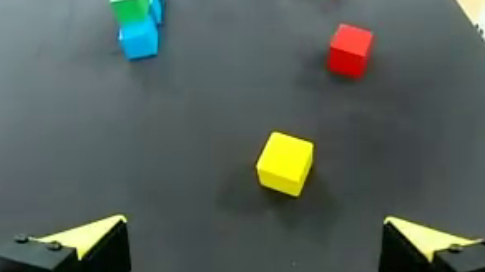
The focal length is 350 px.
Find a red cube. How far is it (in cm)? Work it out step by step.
Location: (349, 47)
Opposite edges: (343, 74), (355, 27)
Size in the image = √((355 - 343)² + (74 - 27)²) = 49 px
Physical size ≈ 4.2 cm
Depth = focal length · physical size / size in the image = 350 · 4.2 / 49 = 30.0 cm
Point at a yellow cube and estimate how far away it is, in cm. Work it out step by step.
Location: (283, 166)
Opposite edges: (275, 190), (293, 138)
Size in the image = √((293 - 275)² + (190 - 138)²) = 55 px
Physical size ≈ 3.8 cm
Depth = focal length · physical size / size in the image = 350 · 3.8 / 55 = 24.2 cm
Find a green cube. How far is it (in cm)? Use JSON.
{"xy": [128, 0], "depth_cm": 30.5}
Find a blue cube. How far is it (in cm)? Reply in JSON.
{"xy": [140, 38], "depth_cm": 32.1}
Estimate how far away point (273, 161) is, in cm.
23.1
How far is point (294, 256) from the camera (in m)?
0.22
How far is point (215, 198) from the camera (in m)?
0.25
